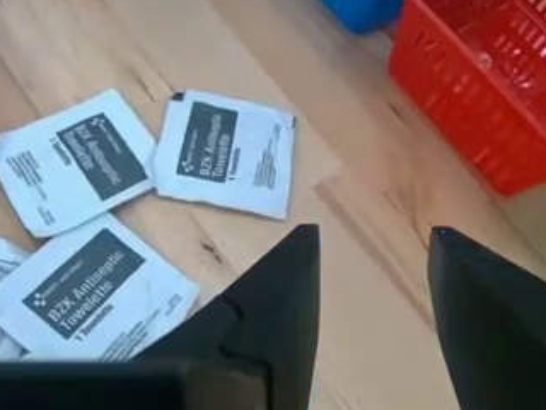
Prompt: Jaw opening for the dark label at pixel [86, 281]? Answer in a sentence.
Response: The physical width of the dark label at pixel [86, 281] comes out to 0.7 in.

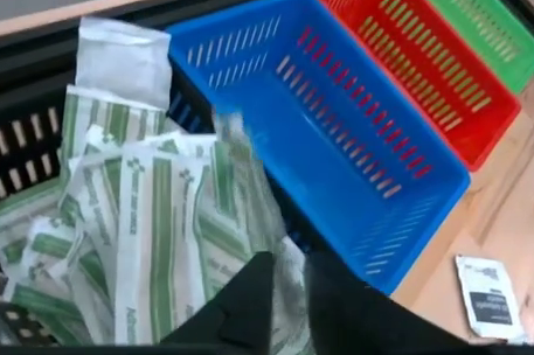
Prompt: Jaw opening for the plain white packet at pixel [122, 49]? Answer in a sentence.
Response: The physical width of the plain white packet at pixel [122, 49] comes out to 1.5 in.

